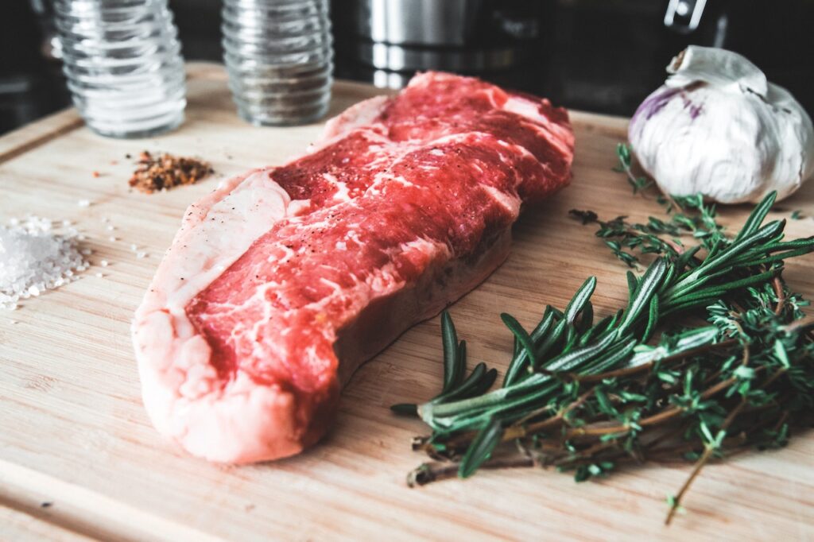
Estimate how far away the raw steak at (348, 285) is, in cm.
27.9
